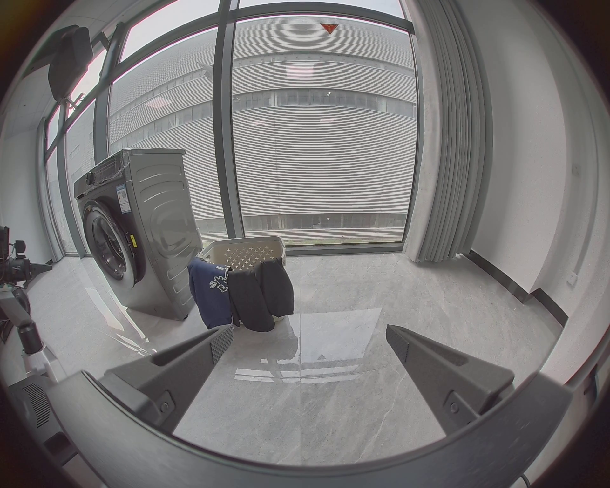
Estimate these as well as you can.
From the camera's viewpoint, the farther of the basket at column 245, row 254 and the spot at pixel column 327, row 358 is the basket at column 245, row 254.
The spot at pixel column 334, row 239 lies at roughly one hundred forty centimetres from the camera.
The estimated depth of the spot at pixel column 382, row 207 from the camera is one hundred twenty-nine centimetres.
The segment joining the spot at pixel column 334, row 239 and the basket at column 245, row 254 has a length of eighty centimetres.
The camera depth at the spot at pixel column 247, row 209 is one hundred twenty-six centimetres.
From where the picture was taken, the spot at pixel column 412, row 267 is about one hundred thirteen centimetres away.
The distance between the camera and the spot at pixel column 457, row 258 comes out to one hundred nineteen centimetres.
